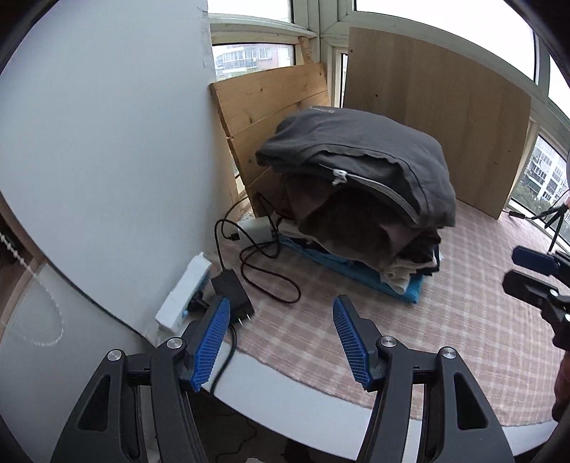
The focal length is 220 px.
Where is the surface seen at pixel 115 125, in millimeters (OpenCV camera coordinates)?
(-171, -117, 151)

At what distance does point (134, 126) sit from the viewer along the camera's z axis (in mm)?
171

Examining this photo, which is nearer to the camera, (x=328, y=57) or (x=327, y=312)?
(x=327, y=312)

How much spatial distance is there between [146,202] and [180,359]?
0.220 m

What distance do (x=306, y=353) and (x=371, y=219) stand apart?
187 millimetres

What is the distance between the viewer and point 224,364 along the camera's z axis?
0.246m

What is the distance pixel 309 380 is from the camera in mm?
233

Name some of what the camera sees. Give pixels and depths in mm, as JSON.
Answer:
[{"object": "white box", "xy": [256, 228], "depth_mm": 345}, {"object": "dark grey zipped garment", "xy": [356, 149], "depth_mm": 243}, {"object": "black adapter", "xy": [232, 292], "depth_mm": 274}, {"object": "white power strip", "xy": [185, 292], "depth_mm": 264}, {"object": "pink-and-white checked cloth", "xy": [462, 320], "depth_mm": 257}, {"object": "white table", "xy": [285, 395], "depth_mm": 221}]

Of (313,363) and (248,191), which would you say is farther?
(248,191)

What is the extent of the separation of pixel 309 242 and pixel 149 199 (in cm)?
22.8

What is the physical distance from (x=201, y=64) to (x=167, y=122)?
0.320ft

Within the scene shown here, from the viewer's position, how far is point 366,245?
25.2 cm

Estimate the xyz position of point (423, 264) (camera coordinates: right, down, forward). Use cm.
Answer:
(19.3, 3.3, 25.6)

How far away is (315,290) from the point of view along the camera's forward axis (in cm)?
31.9

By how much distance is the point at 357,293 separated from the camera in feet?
1.020

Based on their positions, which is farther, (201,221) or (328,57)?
(328,57)

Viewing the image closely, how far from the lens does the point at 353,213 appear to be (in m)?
0.250

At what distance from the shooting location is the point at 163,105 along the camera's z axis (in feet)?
0.625
